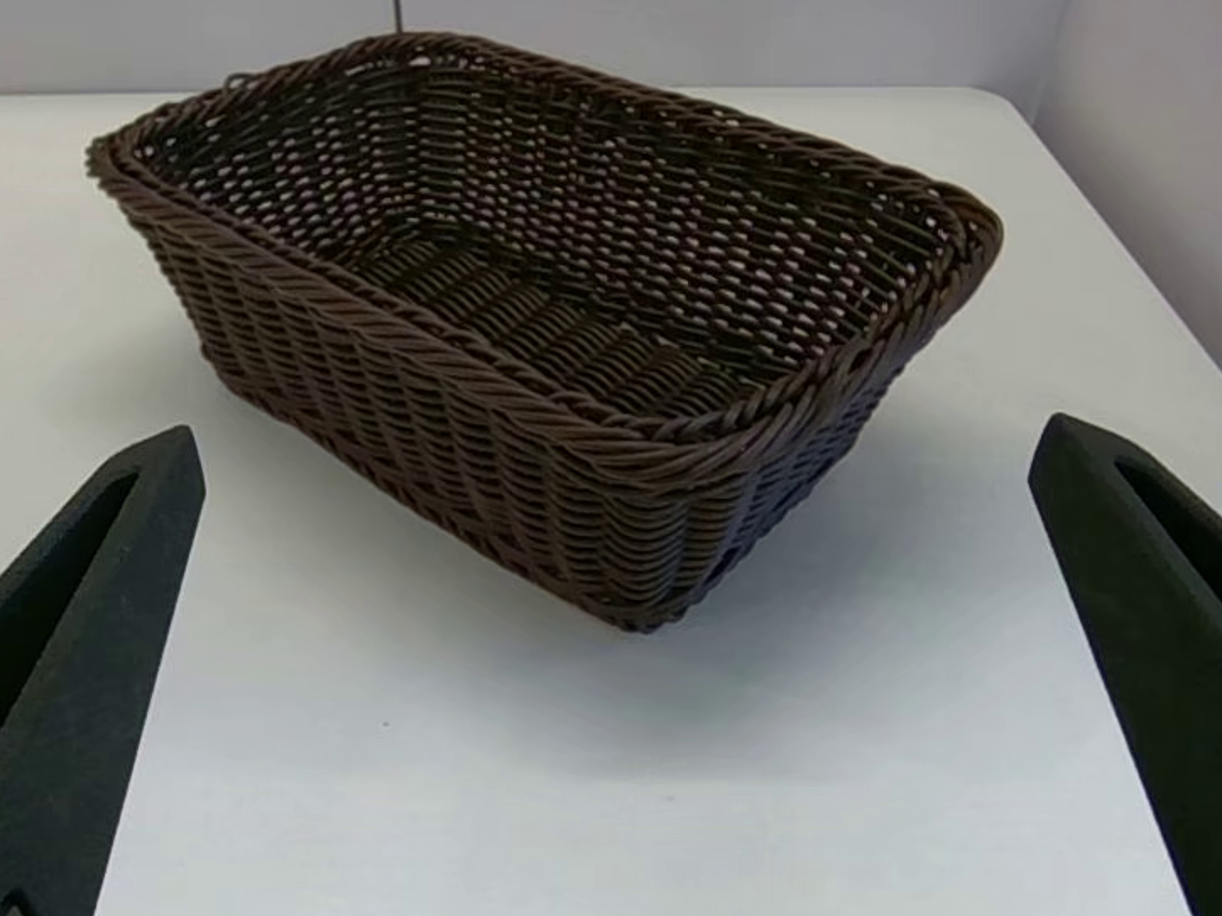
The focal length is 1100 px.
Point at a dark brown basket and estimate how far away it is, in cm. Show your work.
Location: (575, 289)
Opposite edges: (370, 477), (619, 79)
Span in the image = √((619 − 370)² + (477 − 79)²) = 469 px
Actual span ≈ 21.0 cm
Depth = focal length × actual span ÷ span in the image = 1100 × 21.0 ÷ 469 = 49.3 cm
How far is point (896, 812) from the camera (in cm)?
34.1
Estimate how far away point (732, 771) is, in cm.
35.4
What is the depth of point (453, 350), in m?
0.341
